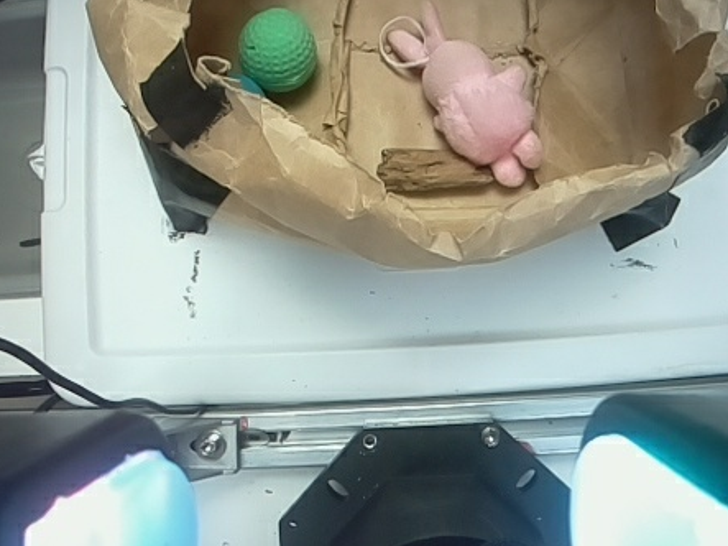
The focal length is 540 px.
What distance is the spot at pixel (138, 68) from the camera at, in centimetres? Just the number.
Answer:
18.1
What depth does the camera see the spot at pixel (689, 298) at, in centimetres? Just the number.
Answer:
28.6
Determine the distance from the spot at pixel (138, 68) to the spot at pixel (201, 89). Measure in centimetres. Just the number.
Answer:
3.1
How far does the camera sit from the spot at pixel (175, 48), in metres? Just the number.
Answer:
0.171
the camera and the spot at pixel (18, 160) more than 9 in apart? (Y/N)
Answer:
Y
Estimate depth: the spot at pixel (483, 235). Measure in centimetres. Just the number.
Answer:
16.4
